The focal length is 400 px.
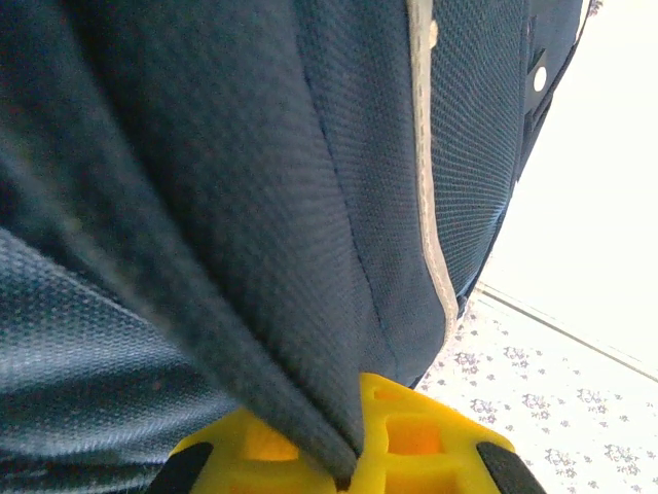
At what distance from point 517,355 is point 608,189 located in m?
0.38

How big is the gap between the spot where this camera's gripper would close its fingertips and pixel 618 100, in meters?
0.42

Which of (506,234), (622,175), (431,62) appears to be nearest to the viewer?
(431,62)

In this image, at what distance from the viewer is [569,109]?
40.7 cm

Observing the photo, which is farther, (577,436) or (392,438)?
(577,436)

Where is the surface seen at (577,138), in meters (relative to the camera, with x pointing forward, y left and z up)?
(0.424, -0.258, 0.116)

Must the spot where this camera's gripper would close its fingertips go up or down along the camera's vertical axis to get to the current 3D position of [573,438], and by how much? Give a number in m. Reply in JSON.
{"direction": "down", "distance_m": 0.264}

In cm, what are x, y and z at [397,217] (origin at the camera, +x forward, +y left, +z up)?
(12.0, -1.9, 0.9)

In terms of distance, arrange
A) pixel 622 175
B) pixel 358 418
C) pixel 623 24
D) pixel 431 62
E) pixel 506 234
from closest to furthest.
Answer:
1. pixel 358 418
2. pixel 431 62
3. pixel 623 24
4. pixel 622 175
5. pixel 506 234

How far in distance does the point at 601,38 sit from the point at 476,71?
0.30 meters

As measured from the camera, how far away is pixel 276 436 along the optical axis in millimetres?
63

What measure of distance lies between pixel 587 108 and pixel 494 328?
469 mm

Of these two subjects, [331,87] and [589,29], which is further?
[589,29]

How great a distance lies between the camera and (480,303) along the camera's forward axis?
2.585 feet

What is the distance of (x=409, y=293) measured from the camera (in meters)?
0.15

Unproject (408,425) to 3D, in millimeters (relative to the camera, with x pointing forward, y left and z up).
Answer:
(70, -13, -31)

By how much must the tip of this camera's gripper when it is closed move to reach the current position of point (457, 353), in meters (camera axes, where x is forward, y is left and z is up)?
(0.651, -0.226, -0.160)

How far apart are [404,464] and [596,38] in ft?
1.37

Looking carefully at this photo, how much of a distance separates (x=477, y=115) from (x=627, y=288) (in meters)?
0.54

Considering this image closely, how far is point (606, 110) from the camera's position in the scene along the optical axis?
0.38 metres

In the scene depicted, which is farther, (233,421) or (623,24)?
(623,24)

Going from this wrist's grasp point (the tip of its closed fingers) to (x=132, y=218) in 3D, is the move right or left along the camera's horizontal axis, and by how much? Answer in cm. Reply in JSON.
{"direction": "left", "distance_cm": 2.4}

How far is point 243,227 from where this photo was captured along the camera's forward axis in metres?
0.05

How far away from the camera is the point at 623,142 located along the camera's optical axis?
0.40 metres

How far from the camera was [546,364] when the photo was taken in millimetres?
699

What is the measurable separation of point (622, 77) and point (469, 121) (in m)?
0.32

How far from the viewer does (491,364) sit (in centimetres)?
71.8
